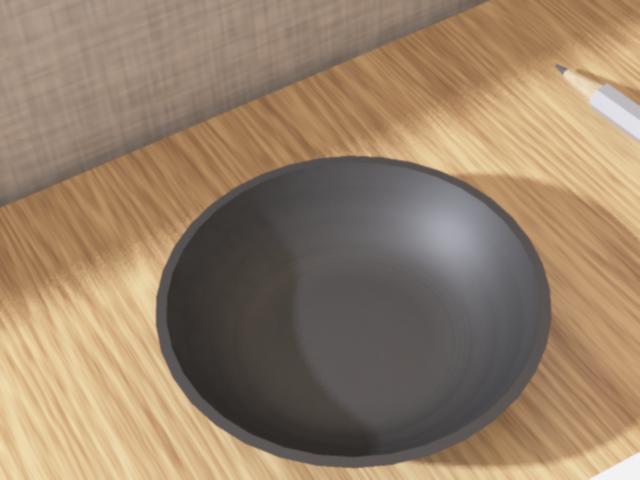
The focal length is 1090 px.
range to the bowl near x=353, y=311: 320 millimeters.
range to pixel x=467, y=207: 322 millimeters.
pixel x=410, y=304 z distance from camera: 321 millimeters.
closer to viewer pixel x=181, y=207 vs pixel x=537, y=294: Pixel x=537, y=294.
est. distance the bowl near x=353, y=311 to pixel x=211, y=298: 42 millimeters.
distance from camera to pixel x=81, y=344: 321 millimeters.
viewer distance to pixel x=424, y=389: 301 millimeters.
